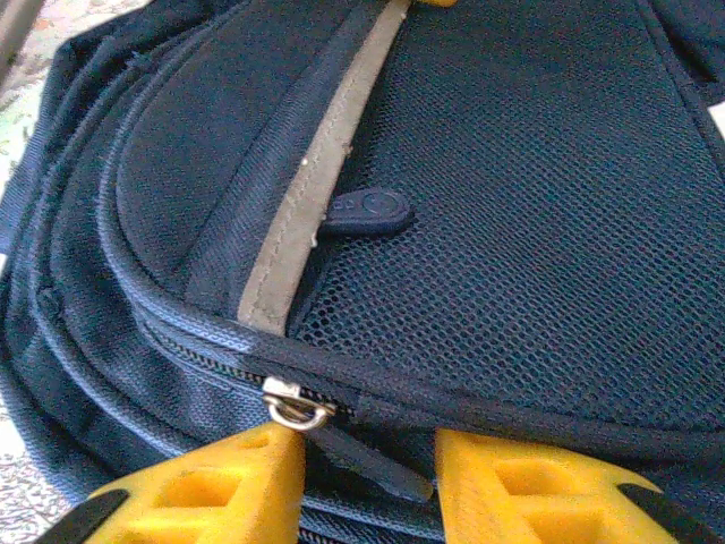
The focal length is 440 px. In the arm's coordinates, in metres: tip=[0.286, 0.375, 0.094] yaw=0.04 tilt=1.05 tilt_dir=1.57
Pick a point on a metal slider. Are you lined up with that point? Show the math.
Metal slider: at (290, 401)
Going straight down, the gripper lands at: (371, 440)
Gap right in the image ≈ -0.016 m
Gap up in the image ≈ 0.002 m
Image right, in the arm's axes = (cos(yaw), sin(yaw)) = (cos(0.04), sin(0.04)) = (0.999, 0.040)
Image up, in the arm's axes = (-sin(yaw), cos(yaw)) = (-0.040, 0.999)
Move = gap right × image right + gap up × image up = -0.016 × (0.999, 0.040) + 0.002 × (-0.040, 0.999) = (-0.016, 0.001) m
New position = tip + move = (0.286, 0.375) + (-0.016, 0.001) = (0.270, 0.376) m
Distance to move = √((-0.016)² + 0.001²) = 0.016 m
Lined up (within 0.02 m)? 0.016 < 0.02, so yes
